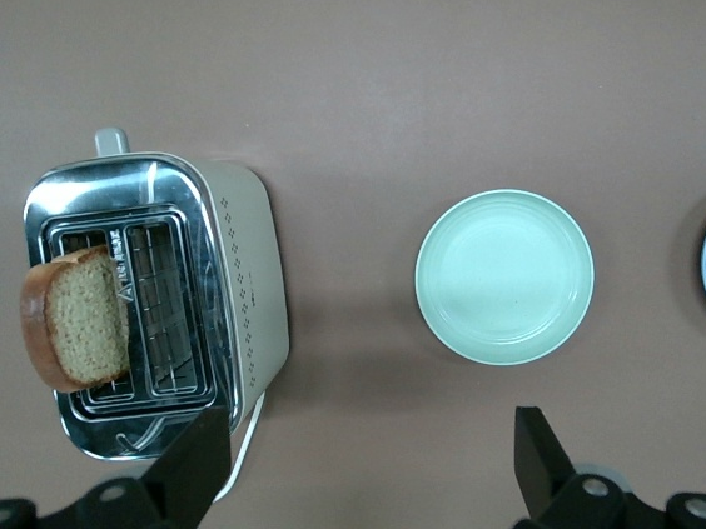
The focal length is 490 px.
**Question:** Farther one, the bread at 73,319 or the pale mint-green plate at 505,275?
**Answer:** pale mint-green plate

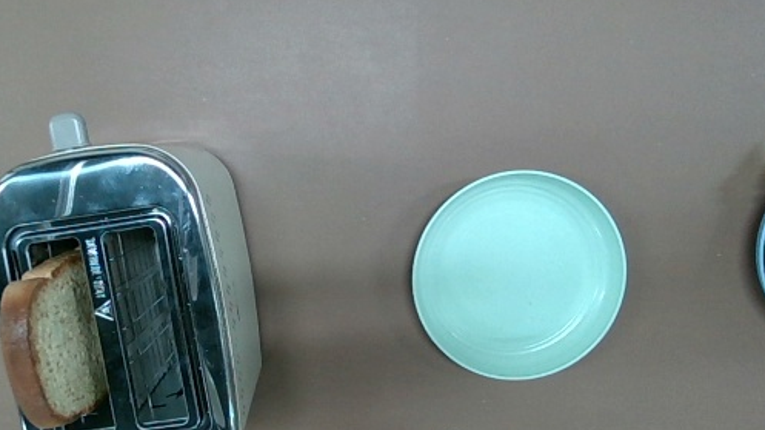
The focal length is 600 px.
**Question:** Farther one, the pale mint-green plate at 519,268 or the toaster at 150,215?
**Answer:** pale mint-green plate

